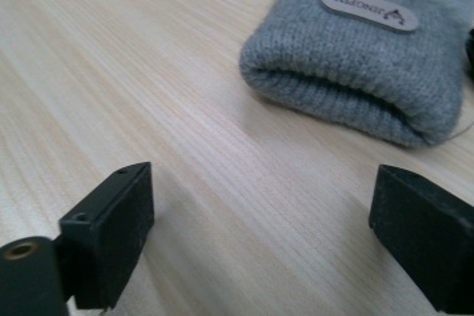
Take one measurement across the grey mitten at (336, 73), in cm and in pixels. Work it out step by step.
Physical size ≈ 8.3 cm
Edges: (242, 73), (462, 73)
Apparent size = 462 - 242 = 220 px
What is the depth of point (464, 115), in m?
0.126
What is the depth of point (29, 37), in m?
0.154
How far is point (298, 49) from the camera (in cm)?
9.7
